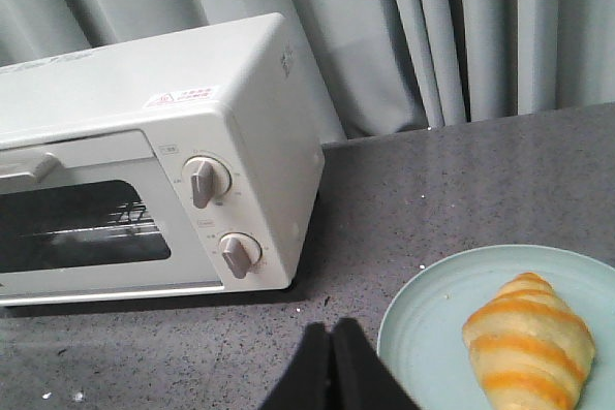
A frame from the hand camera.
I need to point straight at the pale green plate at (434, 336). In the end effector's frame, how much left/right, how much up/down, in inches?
You'd move 3.2 inches right and 6.1 inches down.
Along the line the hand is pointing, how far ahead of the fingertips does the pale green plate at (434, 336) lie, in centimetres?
About 24.3 centimetres.
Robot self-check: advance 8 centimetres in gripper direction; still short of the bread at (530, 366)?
Yes
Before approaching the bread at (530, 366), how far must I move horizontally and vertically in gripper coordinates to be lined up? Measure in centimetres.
It's 12.4 centimetres right and 12.6 centimetres down in the gripper's frame.
